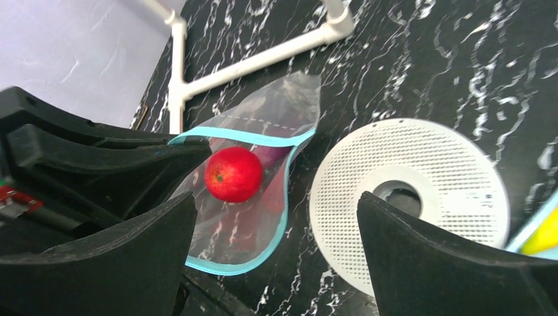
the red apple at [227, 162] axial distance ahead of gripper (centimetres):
6.0
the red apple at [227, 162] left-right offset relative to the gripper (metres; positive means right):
-0.038
